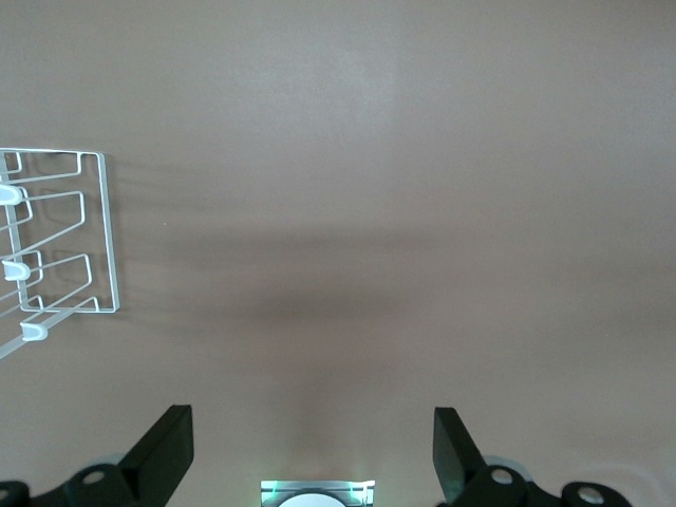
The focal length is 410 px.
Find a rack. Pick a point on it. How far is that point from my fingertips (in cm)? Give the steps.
Where the fingertips would meet: pixel (315, 412), depth ≈ 16.4 cm
Rack: pixel (55, 201), depth ≈ 55.9 cm
Ahead = object depth − fingertip depth = 55.9 − 16.4 = 39.5 cm
Right of the fingertips ≈ -38.4 cm
Down from the fingertips ≈ -14.1 cm
Total distance = √(ahead² + right² + down²) = √(39.5² + (-38.4)² + (-14.1)²) = 56.9 cm
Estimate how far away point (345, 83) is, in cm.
53.1
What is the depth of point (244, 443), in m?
0.671
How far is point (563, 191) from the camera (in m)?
0.578
